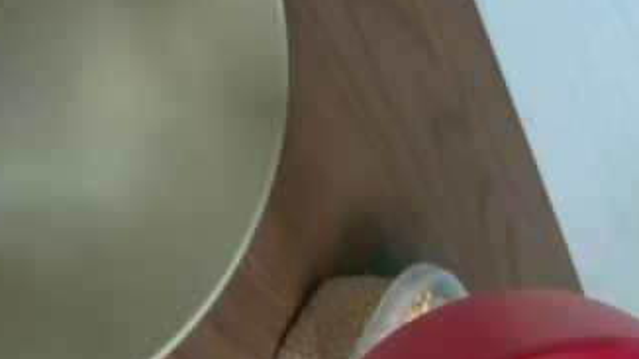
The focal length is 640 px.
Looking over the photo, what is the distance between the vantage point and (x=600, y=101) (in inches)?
19.34

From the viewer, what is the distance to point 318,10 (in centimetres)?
35.1

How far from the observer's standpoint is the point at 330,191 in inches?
14.75

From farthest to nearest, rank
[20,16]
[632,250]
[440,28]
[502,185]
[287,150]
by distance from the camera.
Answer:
[632,250], [502,185], [440,28], [287,150], [20,16]

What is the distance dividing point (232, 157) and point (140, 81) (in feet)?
0.150

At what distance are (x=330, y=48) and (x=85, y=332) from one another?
0.235m

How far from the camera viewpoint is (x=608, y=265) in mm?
672

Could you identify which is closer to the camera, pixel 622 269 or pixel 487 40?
pixel 487 40

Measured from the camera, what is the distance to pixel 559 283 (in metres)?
0.682

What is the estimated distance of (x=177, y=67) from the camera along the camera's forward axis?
20.4cm

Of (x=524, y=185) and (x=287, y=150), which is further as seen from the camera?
(x=524, y=185)

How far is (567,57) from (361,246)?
0.216 m

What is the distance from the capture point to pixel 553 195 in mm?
617

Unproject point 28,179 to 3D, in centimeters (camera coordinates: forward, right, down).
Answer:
(19.8, -9.0, 0.0)

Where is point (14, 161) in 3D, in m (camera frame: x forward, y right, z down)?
(0.196, -0.094, -0.005)

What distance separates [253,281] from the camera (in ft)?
1.098

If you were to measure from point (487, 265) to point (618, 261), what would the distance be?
20.2 cm

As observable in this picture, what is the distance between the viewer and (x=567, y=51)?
469mm

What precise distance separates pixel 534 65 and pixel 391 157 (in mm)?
160

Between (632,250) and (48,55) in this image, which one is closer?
(48,55)

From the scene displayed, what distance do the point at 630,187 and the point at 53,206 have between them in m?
0.502

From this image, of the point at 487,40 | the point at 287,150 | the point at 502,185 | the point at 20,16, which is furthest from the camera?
the point at 502,185

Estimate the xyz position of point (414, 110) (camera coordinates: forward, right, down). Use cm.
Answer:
(43.2, 6.4, -4.6)
